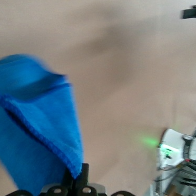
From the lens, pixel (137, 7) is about 73.7 centimetres away.
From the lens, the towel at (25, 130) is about 16.2 centimetres away.
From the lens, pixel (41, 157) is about 16.3 centimetres away.
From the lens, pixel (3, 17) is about 39.4 centimetres away.
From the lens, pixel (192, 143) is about 100.5 centimetres away.
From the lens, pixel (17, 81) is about 22.3 centimetres away.
